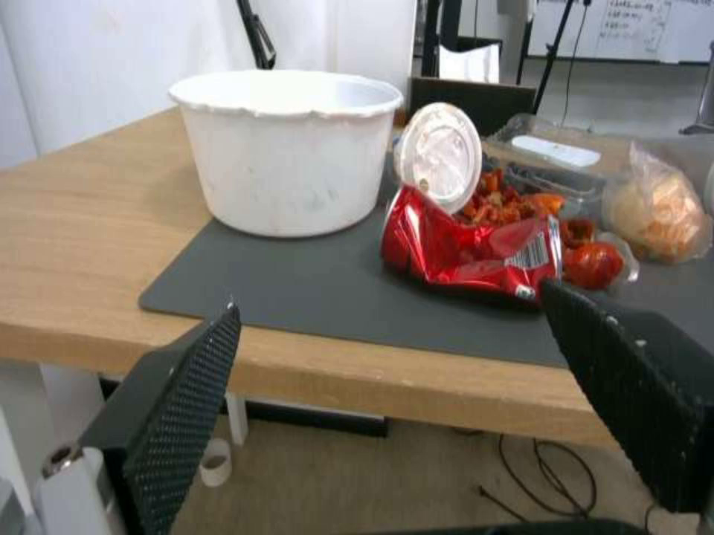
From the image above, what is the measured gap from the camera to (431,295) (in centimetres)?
29.4

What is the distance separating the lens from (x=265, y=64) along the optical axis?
0.667 m

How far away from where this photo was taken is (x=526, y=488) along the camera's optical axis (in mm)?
1058

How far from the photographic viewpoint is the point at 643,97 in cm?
245.4

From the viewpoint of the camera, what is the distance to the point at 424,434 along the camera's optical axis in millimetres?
1183

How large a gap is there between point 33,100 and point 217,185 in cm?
88.8

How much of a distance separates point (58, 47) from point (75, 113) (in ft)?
0.361

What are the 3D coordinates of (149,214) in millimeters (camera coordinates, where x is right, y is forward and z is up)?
(-216, 377, 45)

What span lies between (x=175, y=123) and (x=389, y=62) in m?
0.435

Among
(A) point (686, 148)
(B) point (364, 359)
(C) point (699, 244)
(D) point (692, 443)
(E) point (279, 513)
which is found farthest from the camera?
(E) point (279, 513)

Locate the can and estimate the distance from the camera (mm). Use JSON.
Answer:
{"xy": [468, 250], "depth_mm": 312}

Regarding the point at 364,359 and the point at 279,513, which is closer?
the point at 364,359

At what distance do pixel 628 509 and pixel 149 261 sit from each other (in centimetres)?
130.6

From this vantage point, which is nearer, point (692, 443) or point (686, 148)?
point (692, 443)

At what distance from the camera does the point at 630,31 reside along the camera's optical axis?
2288 mm

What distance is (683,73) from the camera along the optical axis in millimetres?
2348

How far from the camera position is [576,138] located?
563 millimetres

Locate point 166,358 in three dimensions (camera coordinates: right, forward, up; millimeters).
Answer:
(-46, 88, -16)
